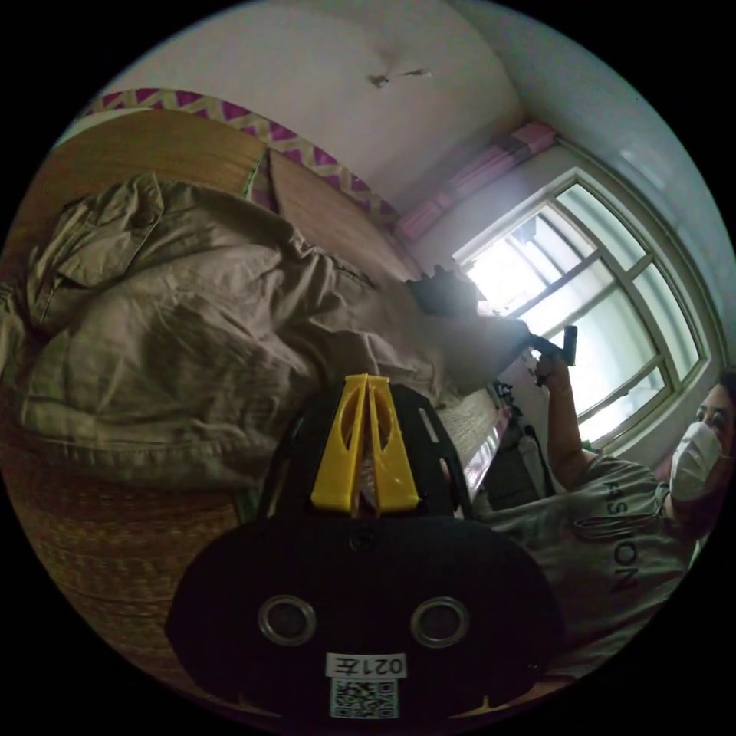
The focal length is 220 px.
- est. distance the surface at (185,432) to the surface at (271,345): 104 mm
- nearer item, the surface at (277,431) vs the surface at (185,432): the surface at (185,432)
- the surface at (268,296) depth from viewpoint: 217 mm
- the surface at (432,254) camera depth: 1769 mm
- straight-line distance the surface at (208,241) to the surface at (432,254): 2017 mm
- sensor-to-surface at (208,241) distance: 159 mm
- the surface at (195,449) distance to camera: 106 mm
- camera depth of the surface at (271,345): 182 mm
